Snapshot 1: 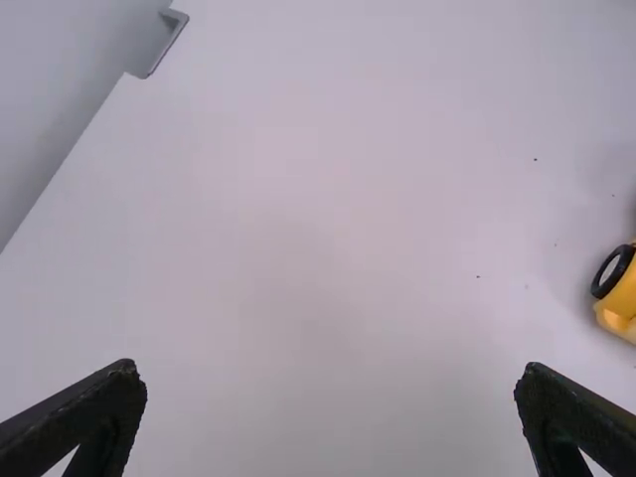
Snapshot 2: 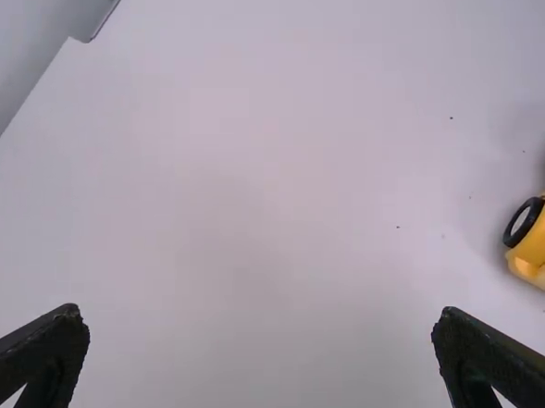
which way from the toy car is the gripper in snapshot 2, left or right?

Left

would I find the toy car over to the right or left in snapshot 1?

Right

